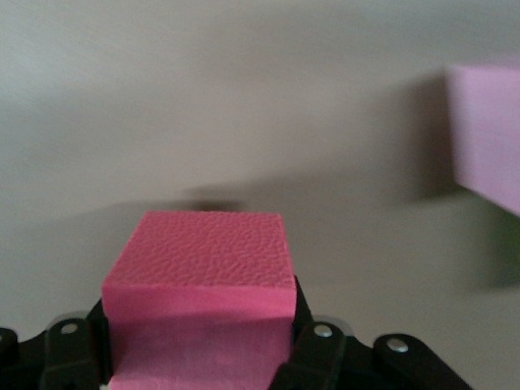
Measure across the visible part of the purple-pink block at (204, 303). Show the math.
True size: about 5.9 cm
Opposite edges: (103, 303), (294, 303)
Size in pixels = 294 - 103 = 191 px
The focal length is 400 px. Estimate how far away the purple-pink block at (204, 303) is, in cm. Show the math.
Depth = focal length * true size / size in pixels = 400 * 5.9 / 191 = 12.4 cm
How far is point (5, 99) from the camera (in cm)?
18.9
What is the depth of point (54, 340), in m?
0.107
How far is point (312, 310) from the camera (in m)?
0.224
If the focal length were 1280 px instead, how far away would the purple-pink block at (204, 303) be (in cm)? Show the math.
Depth = focal length * true size / size in pixels = 1280 * 5.9 / 191 = 39.5 cm
